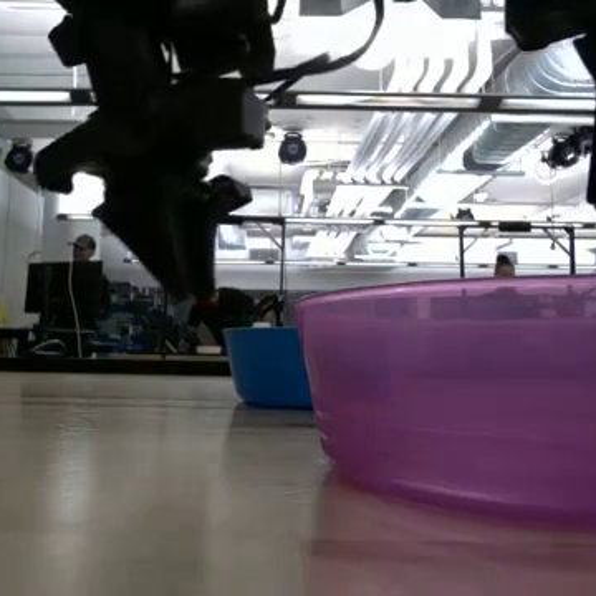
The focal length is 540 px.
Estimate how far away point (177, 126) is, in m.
0.34
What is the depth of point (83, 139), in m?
0.29
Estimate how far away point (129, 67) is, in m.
0.36
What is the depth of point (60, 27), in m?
0.38
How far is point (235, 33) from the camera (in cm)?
37.5
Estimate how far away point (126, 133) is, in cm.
29.8
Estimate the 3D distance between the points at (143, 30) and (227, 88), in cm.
9.4
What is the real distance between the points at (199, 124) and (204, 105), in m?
0.01
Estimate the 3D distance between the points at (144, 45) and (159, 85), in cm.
3.6
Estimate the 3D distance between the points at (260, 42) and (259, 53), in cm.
1.0
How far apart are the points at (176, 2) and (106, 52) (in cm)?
6.0
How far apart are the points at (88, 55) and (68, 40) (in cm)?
2.4
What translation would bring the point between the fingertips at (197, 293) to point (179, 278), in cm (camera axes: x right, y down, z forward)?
-1.0, -0.9, -1.8
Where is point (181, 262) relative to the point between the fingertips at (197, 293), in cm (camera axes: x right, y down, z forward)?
-0.8, -2.0, -2.0
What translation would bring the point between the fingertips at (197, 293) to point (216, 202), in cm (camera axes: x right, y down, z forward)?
1.1, -6.5, 2.0
